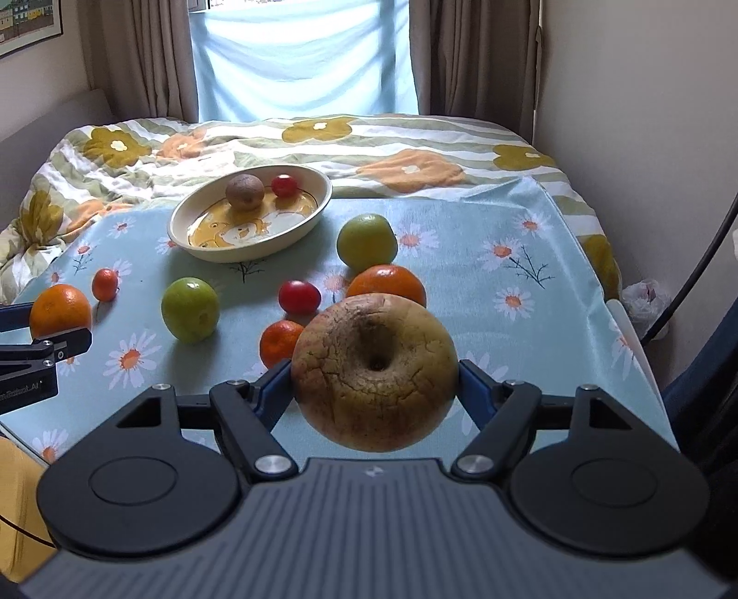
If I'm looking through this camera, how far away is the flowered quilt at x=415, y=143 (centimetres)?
about 104.8 centimetres
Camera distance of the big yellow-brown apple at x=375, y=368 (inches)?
about 4.8 inches
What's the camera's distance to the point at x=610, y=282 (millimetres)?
about 561 millimetres
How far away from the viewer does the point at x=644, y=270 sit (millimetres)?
about 691 millimetres
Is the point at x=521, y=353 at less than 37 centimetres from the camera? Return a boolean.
true
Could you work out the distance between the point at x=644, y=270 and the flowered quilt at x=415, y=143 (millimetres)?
about 795 millimetres
